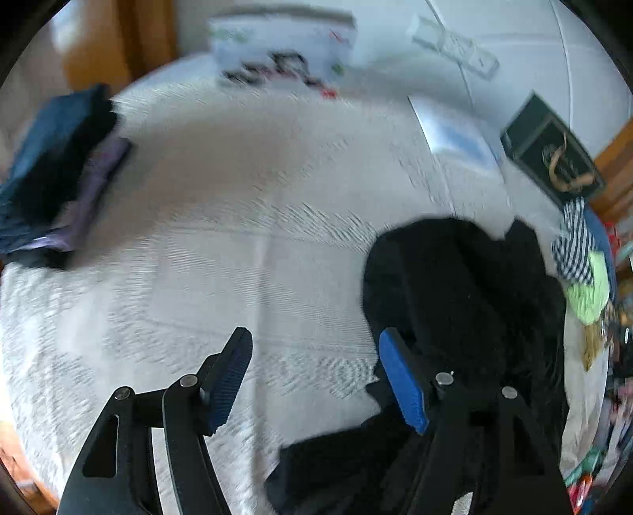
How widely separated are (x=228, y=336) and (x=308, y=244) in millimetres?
101

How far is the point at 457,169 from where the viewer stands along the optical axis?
0.950 feet

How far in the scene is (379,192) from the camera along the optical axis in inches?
9.56

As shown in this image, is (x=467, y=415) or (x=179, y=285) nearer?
(x=467, y=415)

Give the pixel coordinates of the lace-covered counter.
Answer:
(205,246)

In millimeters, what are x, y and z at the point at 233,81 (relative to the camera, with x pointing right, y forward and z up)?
(-120, 263, 274)

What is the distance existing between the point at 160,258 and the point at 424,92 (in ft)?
1.859

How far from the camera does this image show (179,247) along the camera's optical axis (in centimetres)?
18.8

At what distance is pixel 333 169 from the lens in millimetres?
244

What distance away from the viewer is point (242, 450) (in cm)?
14.0

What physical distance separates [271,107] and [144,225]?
0.221 m

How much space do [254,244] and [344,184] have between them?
11.1 centimetres

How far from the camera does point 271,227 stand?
20.9 cm

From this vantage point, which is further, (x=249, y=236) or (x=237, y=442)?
(x=249, y=236)

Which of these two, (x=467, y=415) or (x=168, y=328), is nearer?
(x=467, y=415)

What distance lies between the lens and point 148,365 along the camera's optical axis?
0.492ft

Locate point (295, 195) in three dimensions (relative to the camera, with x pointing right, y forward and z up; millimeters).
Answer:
(-19, 225, 70)

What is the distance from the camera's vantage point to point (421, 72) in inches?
16.48
